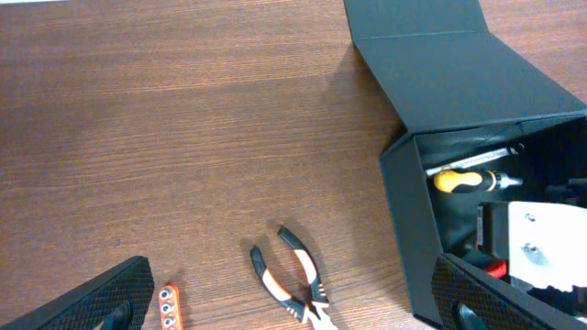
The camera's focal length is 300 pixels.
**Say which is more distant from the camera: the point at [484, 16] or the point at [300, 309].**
the point at [484, 16]

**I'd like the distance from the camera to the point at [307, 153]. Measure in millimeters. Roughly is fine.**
about 356 mm

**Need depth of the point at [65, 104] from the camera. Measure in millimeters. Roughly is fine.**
about 349 mm

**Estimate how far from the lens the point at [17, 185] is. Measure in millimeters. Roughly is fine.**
about 322 mm

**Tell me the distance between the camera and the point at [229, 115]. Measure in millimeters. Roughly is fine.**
about 361 mm

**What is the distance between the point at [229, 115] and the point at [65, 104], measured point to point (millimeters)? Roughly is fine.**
about 194 mm

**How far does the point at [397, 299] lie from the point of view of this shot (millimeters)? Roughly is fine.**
about 322 mm

